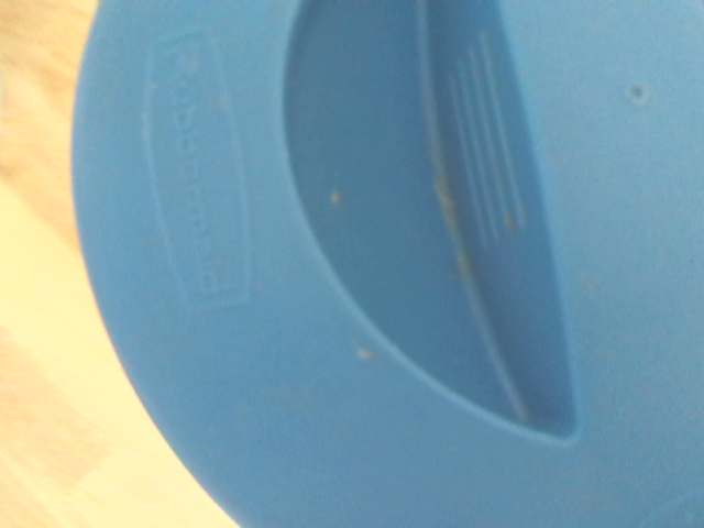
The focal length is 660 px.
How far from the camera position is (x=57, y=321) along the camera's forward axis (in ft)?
1.26

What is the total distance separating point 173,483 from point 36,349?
109 mm

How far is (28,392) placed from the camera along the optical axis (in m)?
0.38

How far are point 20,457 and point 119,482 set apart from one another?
0.06m

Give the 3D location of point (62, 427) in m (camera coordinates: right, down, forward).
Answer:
(-0.164, 0.092, 0.381)

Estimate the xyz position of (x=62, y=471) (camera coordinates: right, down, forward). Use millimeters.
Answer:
(-164, 116, 380)

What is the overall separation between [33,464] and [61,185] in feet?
0.52

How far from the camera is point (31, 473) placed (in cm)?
37.9

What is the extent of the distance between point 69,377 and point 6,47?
19.6cm

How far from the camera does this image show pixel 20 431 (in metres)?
0.38

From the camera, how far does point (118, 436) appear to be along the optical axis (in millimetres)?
383

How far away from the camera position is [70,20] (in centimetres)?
39.8

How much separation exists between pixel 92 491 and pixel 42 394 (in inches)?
2.44

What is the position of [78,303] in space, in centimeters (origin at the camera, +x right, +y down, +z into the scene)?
(-15.7, 2.2, 38.7)

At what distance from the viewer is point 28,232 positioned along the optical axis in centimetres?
38.5

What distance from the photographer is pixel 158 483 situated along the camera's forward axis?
385 millimetres

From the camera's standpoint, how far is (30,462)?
1.245 ft
